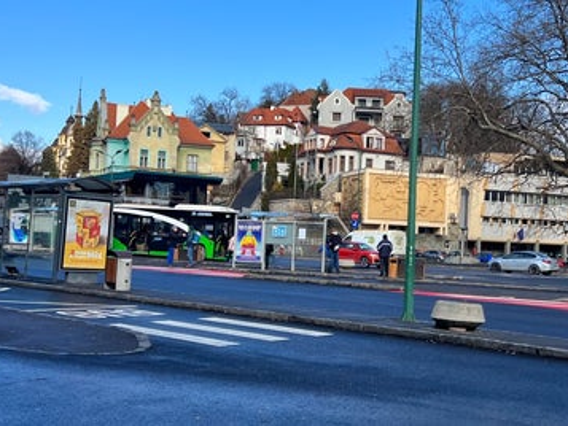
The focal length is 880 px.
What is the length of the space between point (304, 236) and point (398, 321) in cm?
2143

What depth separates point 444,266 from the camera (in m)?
59.1

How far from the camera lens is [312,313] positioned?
53.3 feet

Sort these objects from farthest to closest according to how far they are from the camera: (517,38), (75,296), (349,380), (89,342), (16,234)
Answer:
(517,38) > (16,234) > (75,296) > (89,342) > (349,380)

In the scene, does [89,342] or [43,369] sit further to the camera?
[89,342]

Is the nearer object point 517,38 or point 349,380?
point 349,380

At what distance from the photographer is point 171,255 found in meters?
40.8

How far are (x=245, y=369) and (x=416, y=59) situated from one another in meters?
7.40

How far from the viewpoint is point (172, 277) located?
1158 inches

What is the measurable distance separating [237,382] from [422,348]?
406cm

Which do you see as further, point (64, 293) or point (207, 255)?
point (207, 255)

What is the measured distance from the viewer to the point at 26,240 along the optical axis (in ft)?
78.9

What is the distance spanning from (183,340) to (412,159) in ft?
17.5

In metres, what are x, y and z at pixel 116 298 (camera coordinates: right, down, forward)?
(-3.61, 1.86, 19.83)

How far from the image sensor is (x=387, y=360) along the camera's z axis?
37.1ft

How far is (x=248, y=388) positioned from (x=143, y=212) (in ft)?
127

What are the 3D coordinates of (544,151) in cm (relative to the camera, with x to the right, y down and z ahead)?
(1324, -312, 4383)

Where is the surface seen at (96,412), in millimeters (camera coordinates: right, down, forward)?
(-1562, 1676, 7648)

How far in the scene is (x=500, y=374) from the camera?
33.8 ft

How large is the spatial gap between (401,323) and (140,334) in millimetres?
4386

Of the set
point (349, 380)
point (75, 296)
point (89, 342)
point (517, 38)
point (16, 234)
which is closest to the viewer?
point (349, 380)

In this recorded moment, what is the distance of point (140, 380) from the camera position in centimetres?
935

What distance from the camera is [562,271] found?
57.9 metres
